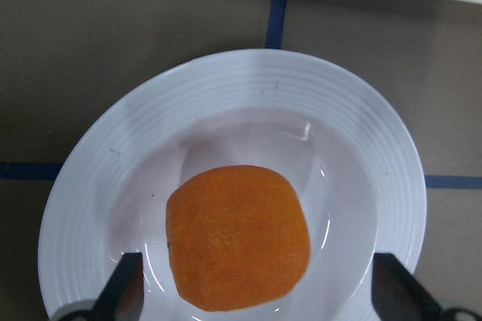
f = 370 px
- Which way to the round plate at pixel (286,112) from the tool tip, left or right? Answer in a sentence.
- Relative to my fingers, the round plate at pixel (286,112) is on my right.
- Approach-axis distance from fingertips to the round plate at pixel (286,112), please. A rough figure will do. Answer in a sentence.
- The gripper's remaining advance to be level with the round plate at pixel (286,112) is 7 cm.
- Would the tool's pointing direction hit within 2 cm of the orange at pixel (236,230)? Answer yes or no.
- yes
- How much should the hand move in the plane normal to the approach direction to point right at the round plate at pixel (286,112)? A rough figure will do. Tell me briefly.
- Shift 2 cm right and 6 cm up.
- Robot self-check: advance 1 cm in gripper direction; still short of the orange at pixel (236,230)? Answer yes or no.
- yes
